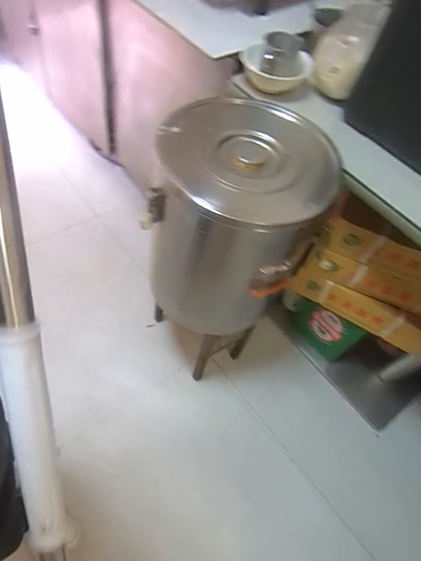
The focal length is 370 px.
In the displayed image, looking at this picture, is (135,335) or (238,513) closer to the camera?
(238,513)

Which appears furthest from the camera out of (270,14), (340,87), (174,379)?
(174,379)

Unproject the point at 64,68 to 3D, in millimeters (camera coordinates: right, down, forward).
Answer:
(-655, -909, 1671)

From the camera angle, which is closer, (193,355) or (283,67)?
(283,67)

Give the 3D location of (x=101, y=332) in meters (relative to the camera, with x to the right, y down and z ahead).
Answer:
(-0.417, 0.205, 1.320)

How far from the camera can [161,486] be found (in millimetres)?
1101

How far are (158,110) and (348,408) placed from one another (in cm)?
126.0

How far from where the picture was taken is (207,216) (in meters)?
0.667

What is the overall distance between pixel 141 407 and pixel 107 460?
0.668 ft

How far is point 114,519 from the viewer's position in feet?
3.327

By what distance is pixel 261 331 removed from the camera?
1.427m

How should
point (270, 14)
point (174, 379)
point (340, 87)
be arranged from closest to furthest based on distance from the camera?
point (340, 87) → point (270, 14) → point (174, 379)

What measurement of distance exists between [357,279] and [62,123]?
5.136 feet

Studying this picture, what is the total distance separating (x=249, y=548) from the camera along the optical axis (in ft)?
3.344

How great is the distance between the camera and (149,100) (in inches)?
51.43

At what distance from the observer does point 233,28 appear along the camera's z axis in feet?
3.329

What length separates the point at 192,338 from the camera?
1357mm

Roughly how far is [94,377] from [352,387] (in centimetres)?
101.5

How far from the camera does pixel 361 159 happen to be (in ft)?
3.121

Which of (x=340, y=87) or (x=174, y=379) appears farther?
(x=174, y=379)

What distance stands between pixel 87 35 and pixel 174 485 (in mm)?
1635

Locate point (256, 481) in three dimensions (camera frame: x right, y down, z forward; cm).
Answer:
(14.0, 65.2, 113.1)

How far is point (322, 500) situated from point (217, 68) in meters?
1.288
